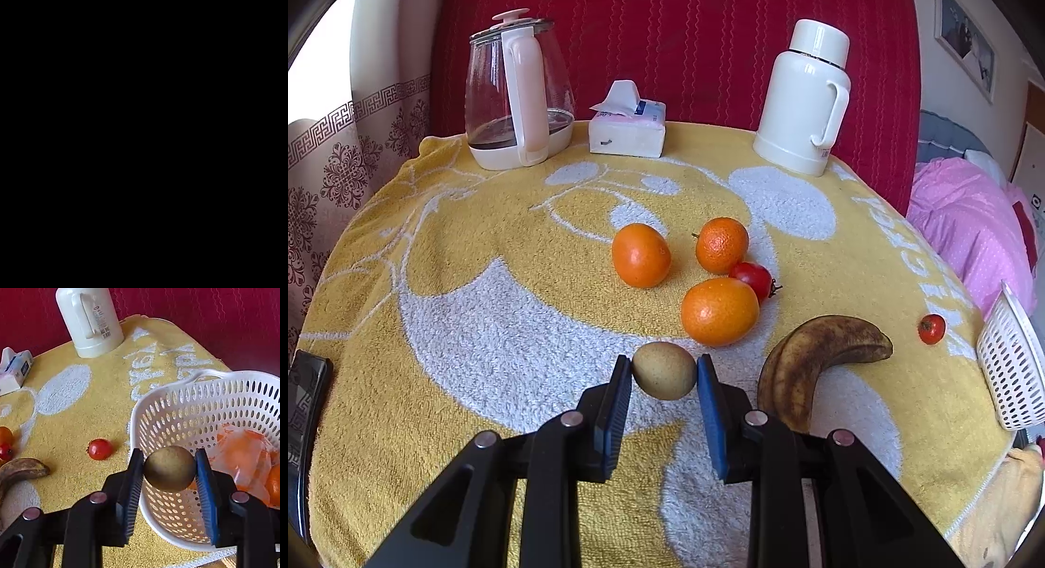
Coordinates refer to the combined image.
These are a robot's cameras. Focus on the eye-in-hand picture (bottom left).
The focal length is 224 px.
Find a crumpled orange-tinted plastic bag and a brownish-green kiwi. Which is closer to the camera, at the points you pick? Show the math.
Crumpled orange-tinted plastic bag: at (242, 456), depth ≈ 17.8 cm
Brownish-green kiwi: at (170, 469), depth ≈ 10.6 cm
Compare the depths: 10.6 < 17.8
Closer: brownish-green kiwi
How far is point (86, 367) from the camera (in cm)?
44.5
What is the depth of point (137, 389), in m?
0.36
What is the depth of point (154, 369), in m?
0.39
